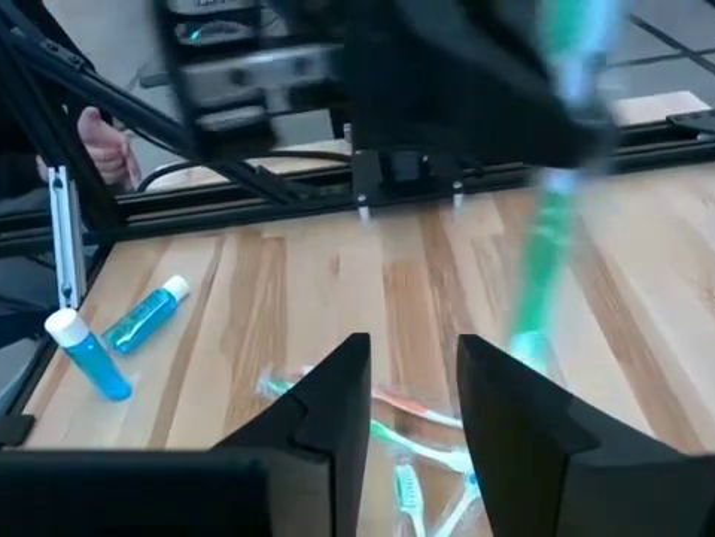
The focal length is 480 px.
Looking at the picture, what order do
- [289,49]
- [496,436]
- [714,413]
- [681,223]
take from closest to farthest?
[496,436], [289,49], [714,413], [681,223]

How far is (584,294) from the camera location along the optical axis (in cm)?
41.9

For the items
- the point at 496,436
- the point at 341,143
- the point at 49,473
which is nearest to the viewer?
the point at 49,473

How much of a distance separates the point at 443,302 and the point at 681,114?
405 mm

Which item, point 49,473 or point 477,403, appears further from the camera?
point 477,403

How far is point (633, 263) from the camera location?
43.6 cm

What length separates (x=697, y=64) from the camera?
2523 millimetres

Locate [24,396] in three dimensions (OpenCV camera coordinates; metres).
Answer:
(-0.294, 0.112, 0.428)

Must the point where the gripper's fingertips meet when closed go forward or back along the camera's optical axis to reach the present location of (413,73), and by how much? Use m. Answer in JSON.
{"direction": "forward", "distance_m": 0.044}

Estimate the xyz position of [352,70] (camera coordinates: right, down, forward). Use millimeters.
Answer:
(-2, -63, 153)

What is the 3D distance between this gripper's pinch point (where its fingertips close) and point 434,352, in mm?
298

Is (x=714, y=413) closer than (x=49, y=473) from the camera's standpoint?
No

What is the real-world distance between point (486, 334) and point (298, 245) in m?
0.23

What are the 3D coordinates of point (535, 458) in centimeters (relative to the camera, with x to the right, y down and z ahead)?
(2.5, 2.6, 6.6)

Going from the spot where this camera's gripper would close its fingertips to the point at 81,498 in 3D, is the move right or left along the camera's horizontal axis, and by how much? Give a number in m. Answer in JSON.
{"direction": "left", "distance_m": 0.034}

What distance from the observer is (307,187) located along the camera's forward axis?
557mm

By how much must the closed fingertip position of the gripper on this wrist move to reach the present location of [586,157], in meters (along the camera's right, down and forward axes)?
(0.045, -0.047, 0.012)

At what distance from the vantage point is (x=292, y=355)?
0.42 metres

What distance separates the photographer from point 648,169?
53.5 centimetres

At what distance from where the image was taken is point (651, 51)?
8.869 ft

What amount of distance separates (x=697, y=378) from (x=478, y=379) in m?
0.35

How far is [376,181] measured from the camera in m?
0.56

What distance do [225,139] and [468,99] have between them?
0.255ft

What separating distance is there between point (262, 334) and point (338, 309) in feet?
0.24

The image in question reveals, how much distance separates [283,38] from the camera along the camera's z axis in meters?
0.15

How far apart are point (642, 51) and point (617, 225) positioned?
2904 mm
